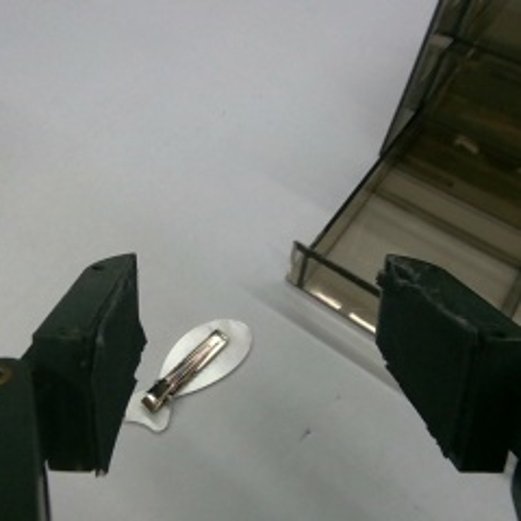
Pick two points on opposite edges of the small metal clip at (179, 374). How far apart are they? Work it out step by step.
Real size ≈ 4.1 cm
Edge pixels: (147, 407), (222, 332)
Size in pixels = √((222 - 147)² + (407 - 332)²) = 106 px
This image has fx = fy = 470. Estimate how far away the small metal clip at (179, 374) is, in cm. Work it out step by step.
Depth = focal length × real size / size in pixels = 470 × 4.1 / 106 = 18.2 cm
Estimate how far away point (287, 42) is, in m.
0.297
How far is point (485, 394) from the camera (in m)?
0.068
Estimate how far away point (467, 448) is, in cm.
7.0
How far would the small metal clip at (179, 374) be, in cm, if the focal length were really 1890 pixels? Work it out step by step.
Depth = focal length × real size / size in pixels = 1890 × 4.1 / 106 = 73.1 cm
